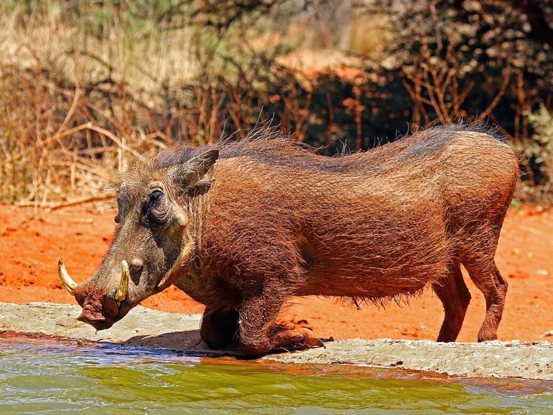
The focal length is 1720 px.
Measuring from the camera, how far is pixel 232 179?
30.3ft

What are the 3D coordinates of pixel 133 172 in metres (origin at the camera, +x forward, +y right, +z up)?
(9.24, -0.77, 0.19)

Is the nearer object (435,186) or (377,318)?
(435,186)

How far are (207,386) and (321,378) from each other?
0.67 m

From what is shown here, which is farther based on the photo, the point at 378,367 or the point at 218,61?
the point at 218,61

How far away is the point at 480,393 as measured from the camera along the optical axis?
316 inches

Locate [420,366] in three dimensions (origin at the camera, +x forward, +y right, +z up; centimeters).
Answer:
(886, 74, -82)

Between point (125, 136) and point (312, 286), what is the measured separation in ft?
32.2

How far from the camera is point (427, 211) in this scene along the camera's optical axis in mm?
9569

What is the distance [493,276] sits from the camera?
33.9ft

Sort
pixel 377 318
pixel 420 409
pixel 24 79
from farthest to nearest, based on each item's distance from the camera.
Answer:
pixel 24 79
pixel 377 318
pixel 420 409

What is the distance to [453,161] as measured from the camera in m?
9.85

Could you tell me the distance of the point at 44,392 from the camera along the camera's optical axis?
7.79 metres

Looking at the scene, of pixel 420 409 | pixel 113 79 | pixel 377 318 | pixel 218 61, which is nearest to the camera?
pixel 420 409

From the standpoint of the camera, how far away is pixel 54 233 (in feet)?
53.7

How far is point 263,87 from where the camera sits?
25.4 m

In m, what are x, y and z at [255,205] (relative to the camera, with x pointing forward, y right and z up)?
(9.05, -0.11, 0.01)

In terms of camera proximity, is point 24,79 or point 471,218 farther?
point 24,79

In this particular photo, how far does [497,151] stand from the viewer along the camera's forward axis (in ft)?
33.1

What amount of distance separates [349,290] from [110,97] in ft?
42.4

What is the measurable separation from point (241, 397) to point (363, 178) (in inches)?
81.6

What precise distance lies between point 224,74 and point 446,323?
1480cm

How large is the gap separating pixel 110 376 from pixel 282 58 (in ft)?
86.6
